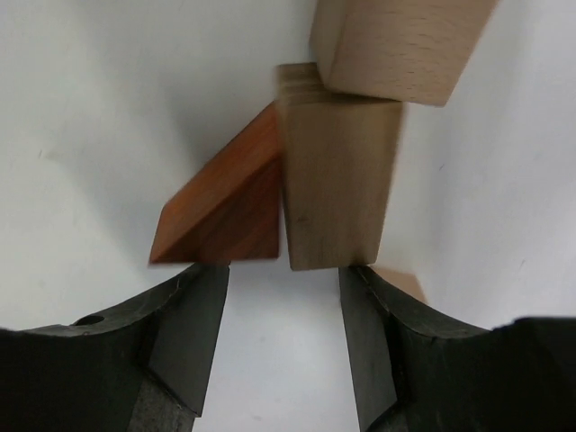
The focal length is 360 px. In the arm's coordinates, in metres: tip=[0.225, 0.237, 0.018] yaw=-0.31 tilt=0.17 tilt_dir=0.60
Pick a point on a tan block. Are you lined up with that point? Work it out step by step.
Tan block: pixel (338, 137)
Going straight down, the gripper lands at: (281, 244)
Offset right in the image ≈ 0.016 m
Offset up in the image ≈ 0.067 m
Image right, in the arm's axes = (cos(yaw), sin(yaw)) = (cos(-0.31), sin(-0.31)) = (0.952, -0.305)
Image up, in the arm's axes = (-sin(yaw), cos(yaw)) = (0.305, 0.952)
Move = offset right · image right + offset up · image up = 0.016 · (0.952, -0.305) + 0.067 · (0.305, 0.952) = (0.036, 0.059) m
New position = tip + move = (0.225, 0.237) + (0.036, 0.059) = (0.261, 0.296) m
Distance to move = √(0.036² + 0.059²) = 0.069 m
Lined up (within 0.02 m)? 0.069 ≥ 0.02, so no
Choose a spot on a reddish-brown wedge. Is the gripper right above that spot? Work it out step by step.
Reddish-brown wedge: pixel (220, 220)
Going straight down, the gripper lands at: (281, 244)
Offset right in the image ≈ -0.018 m
Offset up in the image ≈ 0.043 m
Image right, in the arm's axes = (cos(yaw), sin(yaw)) = (cos(-0.31), sin(-0.31)) = (0.952, -0.305)
Image up, in the arm's axes = (-sin(yaw), cos(yaw)) = (0.305, 0.952)
Move = offset right · image right + offset up · image up = -0.018 · (0.952, -0.305) + 0.043 · (0.305, 0.952) = (-0.004, 0.046) m
New position = tip + move = (0.225, 0.237) + (-0.004, 0.046) = (0.221, 0.283) m
Distance to move = √((-0.004)² + 0.046²) = 0.046 m
Lined up (within 0.02 m)? 0.046 ≥ 0.02, so no
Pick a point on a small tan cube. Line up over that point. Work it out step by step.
Small tan cube: pixel (400, 49)
Going straight down, the gripper lands at: (281, 244)
Offset right in the image ≈ 0.027 m
Offset up in the image ≈ 0.089 m
Image right, in the arm's axes = (cos(yaw), sin(yaw)) = (cos(-0.31), sin(-0.31)) = (0.952, -0.305)
Image up, in the arm's axes = (-sin(yaw), cos(yaw)) = (0.305, 0.952)
Move = offset right · image right + offset up · image up = 0.027 · (0.952, -0.305) + 0.089 · (0.305, 0.952) = (0.053, 0.076) m
New position = tip + move = (0.225, 0.237) + (0.053, 0.076) = (0.278, 0.313) m
Distance to move = √(0.053² + 0.076²) = 0.093 m
Lined up before the move (within 0.02 m)? 0.093 ≥ 0.02, so no
